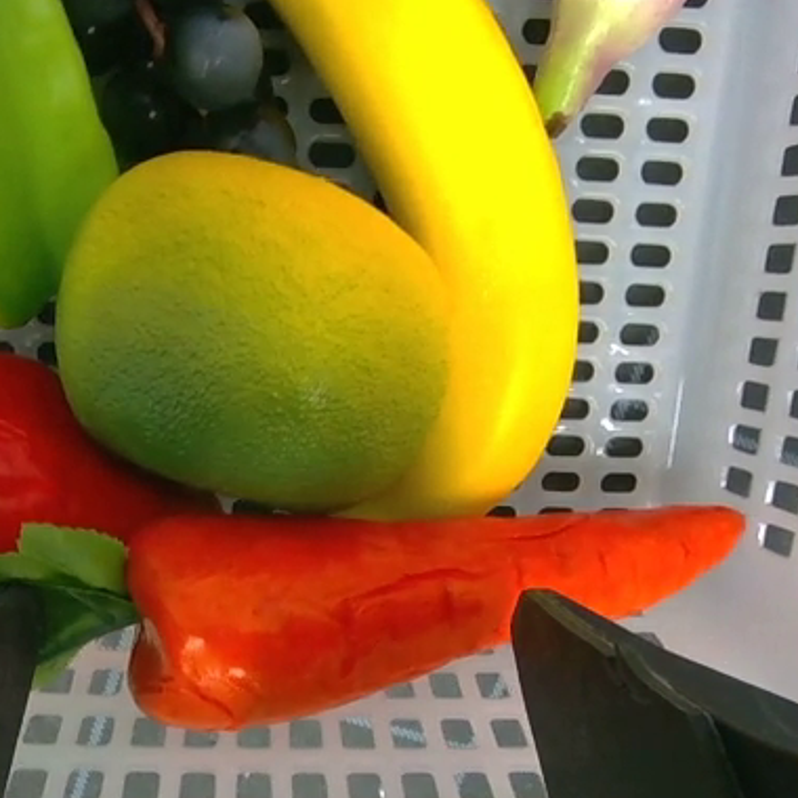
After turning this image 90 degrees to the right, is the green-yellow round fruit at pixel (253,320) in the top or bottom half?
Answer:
top
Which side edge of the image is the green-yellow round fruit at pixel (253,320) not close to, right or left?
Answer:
right
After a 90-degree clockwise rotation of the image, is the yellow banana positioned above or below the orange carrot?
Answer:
below
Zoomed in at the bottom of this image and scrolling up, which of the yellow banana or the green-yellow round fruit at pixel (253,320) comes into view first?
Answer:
the green-yellow round fruit
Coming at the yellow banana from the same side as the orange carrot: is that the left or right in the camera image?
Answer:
left
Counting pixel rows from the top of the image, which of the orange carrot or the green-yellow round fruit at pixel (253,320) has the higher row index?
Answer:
the orange carrot
